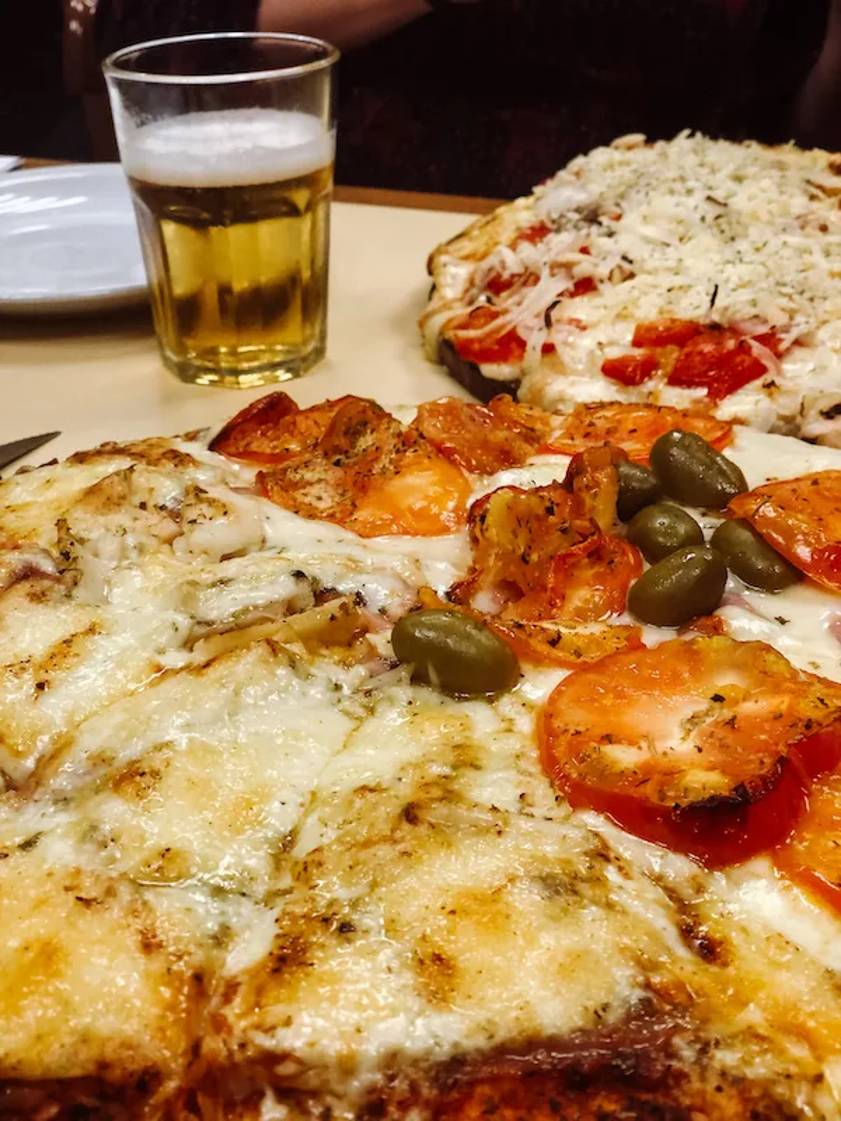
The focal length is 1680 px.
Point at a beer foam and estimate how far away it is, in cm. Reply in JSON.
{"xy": [227, 149], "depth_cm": 44.0}
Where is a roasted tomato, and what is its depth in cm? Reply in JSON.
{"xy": [370, 477], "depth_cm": 36.6}
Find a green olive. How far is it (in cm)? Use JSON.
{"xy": [454, 653], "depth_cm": 30.8}
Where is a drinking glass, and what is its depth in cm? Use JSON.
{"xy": [231, 198], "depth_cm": 44.6}
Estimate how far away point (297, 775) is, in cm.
29.4
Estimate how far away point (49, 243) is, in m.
0.544
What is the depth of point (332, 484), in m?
0.366
